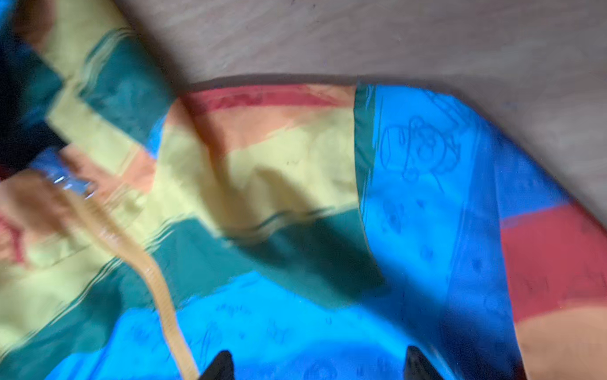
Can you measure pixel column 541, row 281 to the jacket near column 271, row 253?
around 14.4 cm
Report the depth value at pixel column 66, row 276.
around 20.8 cm
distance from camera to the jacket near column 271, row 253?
around 17.4 cm
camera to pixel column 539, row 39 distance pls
around 14.4 cm
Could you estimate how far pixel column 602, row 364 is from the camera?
around 14.7 cm
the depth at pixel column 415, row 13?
around 15.8 cm
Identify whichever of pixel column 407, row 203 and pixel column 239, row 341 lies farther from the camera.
pixel column 239, row 341
